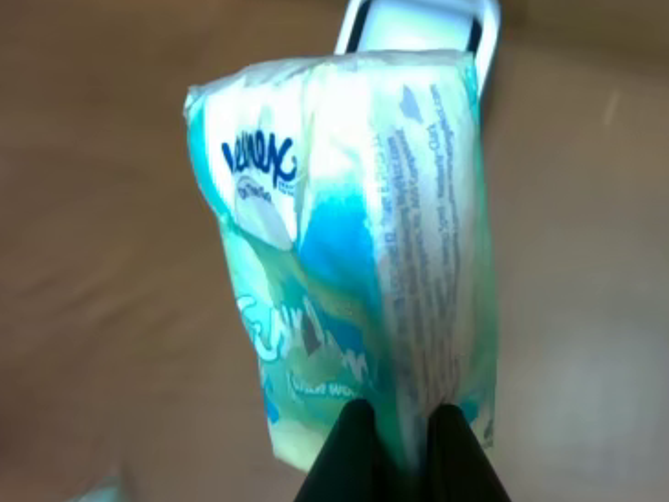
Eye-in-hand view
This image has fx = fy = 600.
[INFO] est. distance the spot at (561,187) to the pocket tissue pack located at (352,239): 0.310 meters.
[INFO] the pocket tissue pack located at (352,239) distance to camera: 0.078 meters.
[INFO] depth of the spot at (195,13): 0.465 meters.
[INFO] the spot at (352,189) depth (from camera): 0.077 meters.
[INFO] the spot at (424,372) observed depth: 0.084 meters.
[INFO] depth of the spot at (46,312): 0.428 meters.
